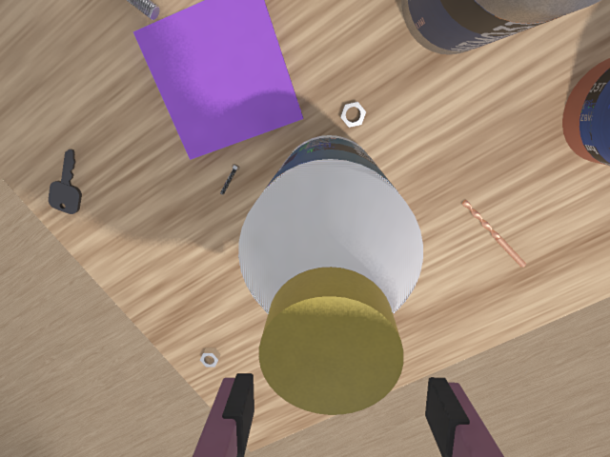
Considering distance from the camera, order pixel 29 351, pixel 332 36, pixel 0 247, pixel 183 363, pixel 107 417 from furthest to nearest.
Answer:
pixel 107 417 > pixel 29 351 > pixel 0 247 > pixel 183 363 > pixel 332 36

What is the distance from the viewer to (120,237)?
249mm

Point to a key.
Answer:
(66, 188)

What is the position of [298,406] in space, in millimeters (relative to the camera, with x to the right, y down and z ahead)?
(-1, 39, 77)

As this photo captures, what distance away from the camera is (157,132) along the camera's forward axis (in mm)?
223

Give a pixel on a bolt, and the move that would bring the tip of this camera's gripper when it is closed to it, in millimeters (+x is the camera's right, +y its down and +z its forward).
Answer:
(230, 178), offset (-61, -91, 101)

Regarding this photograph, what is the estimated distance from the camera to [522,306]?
0.248 m

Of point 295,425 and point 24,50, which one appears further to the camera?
point 295,425

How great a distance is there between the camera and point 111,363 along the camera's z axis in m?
1.182

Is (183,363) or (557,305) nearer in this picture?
(557,305)

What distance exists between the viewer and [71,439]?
1.317m

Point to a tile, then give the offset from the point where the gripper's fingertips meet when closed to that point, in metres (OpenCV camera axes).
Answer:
(220, 73), offset (-0.062, -0.150, 0.080)

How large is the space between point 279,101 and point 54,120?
0.479 ft

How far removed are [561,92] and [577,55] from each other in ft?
0.064

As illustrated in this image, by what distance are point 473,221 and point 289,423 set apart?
8.72 inches

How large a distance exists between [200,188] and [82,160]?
0.262ft

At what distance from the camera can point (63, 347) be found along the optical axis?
1.172 m

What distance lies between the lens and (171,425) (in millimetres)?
1261

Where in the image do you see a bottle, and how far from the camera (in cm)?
(331, 309), 6.9 cm

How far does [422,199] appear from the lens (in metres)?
0.227

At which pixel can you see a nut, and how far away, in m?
(212,353), 0.270 m

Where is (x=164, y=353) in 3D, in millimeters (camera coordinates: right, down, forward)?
(-113, 101, 282)
